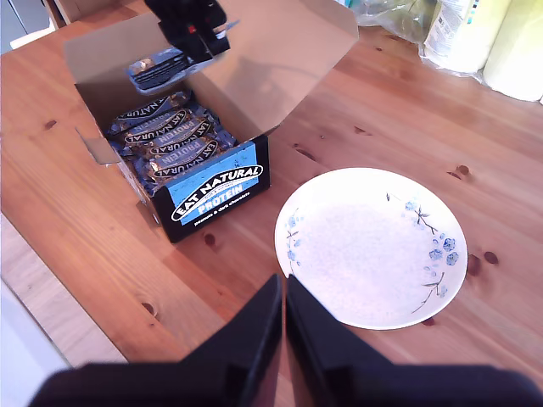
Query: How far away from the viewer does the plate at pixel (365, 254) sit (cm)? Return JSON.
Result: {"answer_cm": 41.8}
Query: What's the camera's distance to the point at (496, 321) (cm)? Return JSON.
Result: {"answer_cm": 37.9}
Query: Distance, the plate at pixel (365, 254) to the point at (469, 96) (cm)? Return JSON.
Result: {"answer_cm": 34.5}
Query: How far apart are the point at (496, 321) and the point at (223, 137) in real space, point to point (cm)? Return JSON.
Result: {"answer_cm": 38.3}
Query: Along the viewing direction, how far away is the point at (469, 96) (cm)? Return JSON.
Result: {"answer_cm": 59.2}
